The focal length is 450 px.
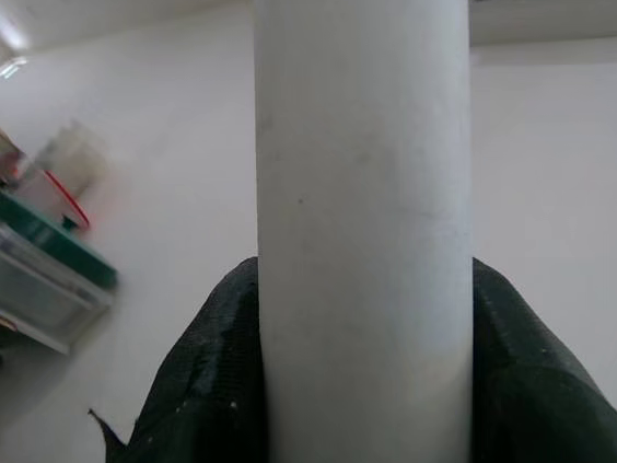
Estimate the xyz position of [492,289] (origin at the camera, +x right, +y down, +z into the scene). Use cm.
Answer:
(2.9, 0.9, 7.0)

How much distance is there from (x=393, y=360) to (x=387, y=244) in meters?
0.01

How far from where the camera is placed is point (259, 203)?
0.07m

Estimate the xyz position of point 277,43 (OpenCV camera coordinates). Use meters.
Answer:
(-0.004, -0.025, 0.060)

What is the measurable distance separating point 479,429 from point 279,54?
0.06 meters

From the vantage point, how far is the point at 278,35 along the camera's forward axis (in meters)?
0.06

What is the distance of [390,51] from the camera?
55 mm

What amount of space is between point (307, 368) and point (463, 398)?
0.02 meters

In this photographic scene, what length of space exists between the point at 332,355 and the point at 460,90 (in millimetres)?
40

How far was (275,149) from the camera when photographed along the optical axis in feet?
0.20

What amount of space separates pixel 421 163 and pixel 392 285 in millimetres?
16

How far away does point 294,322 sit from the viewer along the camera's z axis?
61 mm

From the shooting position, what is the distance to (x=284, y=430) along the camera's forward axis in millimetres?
64

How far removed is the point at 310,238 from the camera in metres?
0.06

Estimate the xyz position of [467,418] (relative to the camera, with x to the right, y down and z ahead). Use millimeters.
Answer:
(23, 27, 64)

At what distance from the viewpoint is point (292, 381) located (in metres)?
0.06

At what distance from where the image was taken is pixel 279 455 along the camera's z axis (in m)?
0.06

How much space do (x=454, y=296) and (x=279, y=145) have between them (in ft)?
0.10
